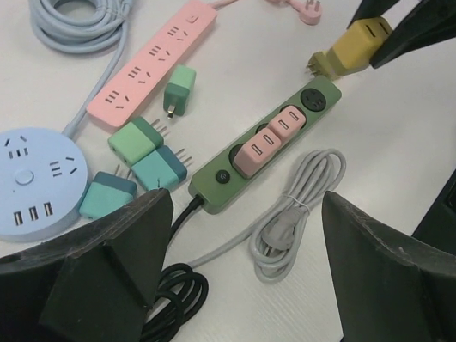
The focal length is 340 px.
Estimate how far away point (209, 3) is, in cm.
50.8
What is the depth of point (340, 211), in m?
0.11
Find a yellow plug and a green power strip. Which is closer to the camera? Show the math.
Yellow plug: at (350, 54), depth ≈ 27.7 cm
Green power strip: at (219, 183), depth ≈ 36.1 cm
Comparison: 27.7 < 36.1
Answer: yellow plug
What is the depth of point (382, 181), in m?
0.46
